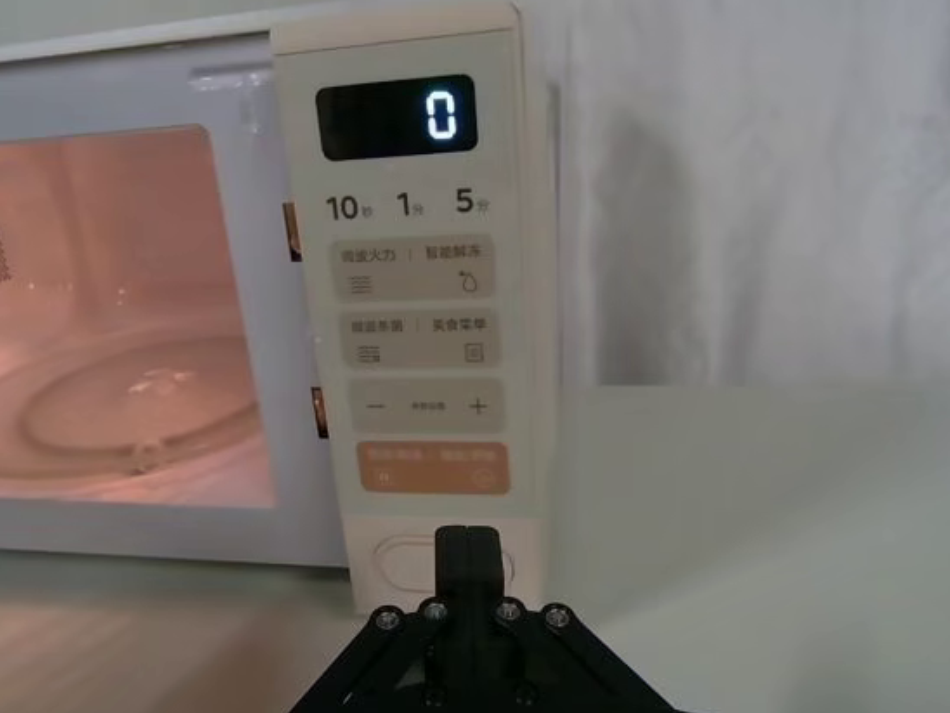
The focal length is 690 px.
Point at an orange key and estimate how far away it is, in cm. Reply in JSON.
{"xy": [435, 465], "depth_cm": 26.0}
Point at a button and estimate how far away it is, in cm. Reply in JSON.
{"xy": [409, 561], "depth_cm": 27.7}
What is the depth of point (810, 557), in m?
0.323
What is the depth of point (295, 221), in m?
0.237
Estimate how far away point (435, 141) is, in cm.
21.9
